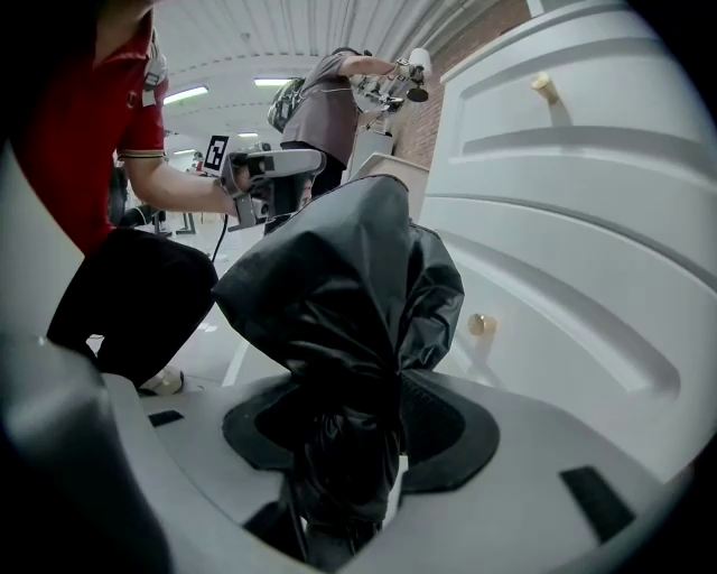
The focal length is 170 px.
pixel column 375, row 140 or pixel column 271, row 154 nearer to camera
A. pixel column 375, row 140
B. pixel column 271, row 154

B

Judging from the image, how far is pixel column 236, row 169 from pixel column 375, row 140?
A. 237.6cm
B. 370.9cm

A

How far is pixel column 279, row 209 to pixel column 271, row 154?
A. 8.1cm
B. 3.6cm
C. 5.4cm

A

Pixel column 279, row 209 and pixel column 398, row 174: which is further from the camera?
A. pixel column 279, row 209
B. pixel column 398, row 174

B

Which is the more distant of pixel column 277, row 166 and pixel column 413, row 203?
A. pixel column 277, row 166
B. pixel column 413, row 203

B

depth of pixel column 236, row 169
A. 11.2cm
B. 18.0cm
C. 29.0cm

B

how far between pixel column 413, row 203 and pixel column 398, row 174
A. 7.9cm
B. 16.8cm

B

